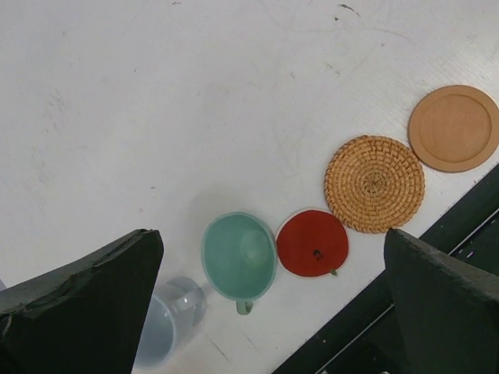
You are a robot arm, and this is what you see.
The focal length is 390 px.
Where should a robot be, right or left of the woven coaster at 373,184, to pull it away from the side edge of the picture it's nearest?
left
Would you agree or disagree that, from the camera's view, the grey-blue cup at 174,317 is not on the gripper's left?
disagree
Does the right side of the frame lie nearer to the woven coaster at 373,184 than the left side does?
yes
